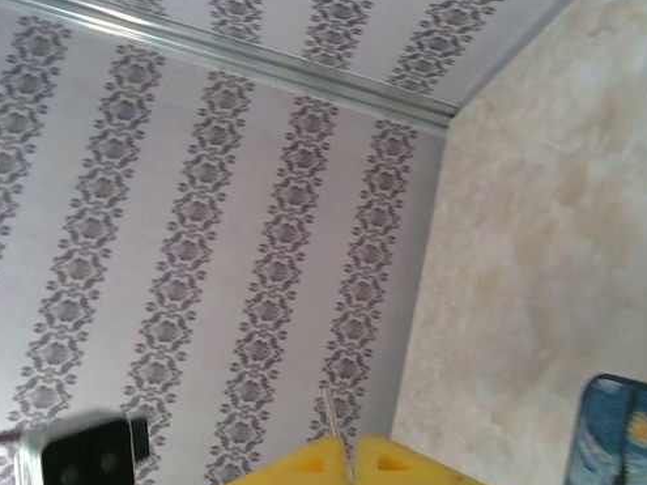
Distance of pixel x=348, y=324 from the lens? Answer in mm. Maybe 776 mm.
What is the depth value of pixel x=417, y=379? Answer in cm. It's roughly 64.9 cm from the lens.
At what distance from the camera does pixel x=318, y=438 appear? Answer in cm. 74.3 cm from the camera.
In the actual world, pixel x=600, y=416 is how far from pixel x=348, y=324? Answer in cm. My estimate is 57.8 cm.
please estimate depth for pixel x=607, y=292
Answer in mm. 333 mm from the camera.
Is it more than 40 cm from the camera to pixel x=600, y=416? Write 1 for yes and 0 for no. 0
